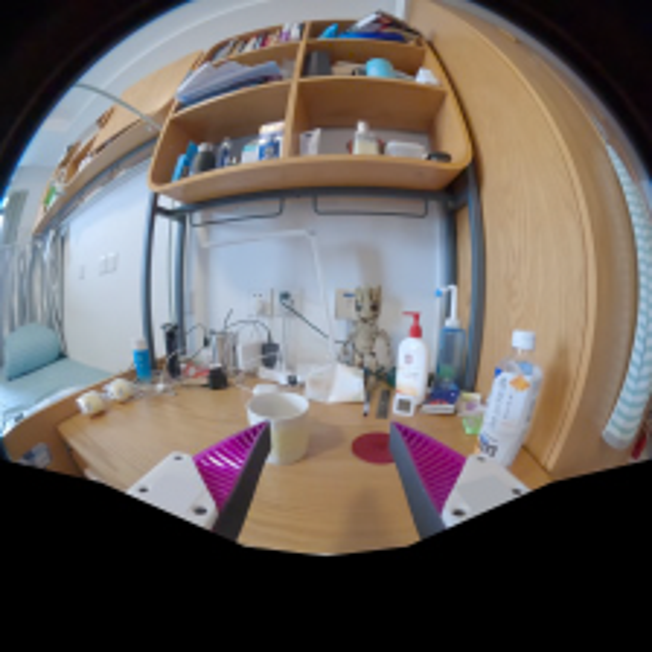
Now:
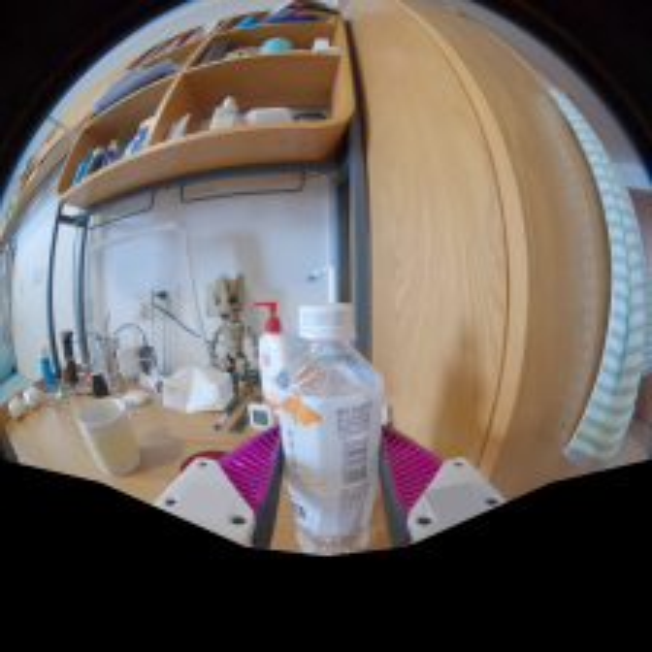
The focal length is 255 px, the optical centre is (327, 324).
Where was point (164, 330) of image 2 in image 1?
[283, 328]
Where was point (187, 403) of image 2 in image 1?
[329, 394]
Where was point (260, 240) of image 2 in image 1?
[382, 254]
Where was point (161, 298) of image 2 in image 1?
[284, 298]
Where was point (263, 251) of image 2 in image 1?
[384, 264]
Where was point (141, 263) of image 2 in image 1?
[259, 264]
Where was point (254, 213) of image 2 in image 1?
[376, 229]
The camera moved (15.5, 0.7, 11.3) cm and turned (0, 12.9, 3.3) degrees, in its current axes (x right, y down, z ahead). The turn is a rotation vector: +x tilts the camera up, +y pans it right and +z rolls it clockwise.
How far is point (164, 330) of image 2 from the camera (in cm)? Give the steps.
In image 1: (283, 328)
Lens distortion: too large to triangulate
Depth by eye ≈ 59.1 cm
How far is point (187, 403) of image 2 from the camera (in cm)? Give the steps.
In image 1: (329, 394)
Lens distortion: too large to triangulate
Depth by eye ≈ 40.7 cm
